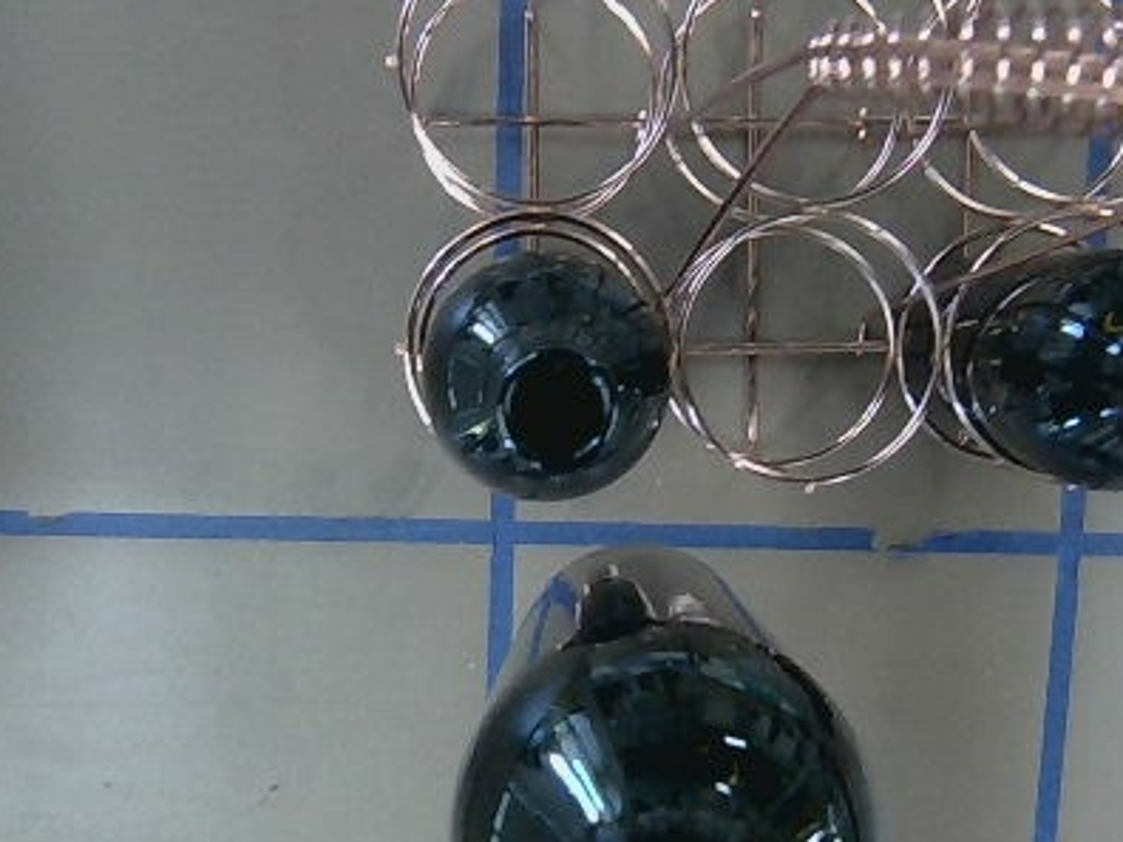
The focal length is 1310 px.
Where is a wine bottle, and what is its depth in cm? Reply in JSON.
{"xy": [548, 355], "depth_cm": 27.6}
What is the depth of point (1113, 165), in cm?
51.6
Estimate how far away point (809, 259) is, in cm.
52.7
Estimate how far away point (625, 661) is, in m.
0.215
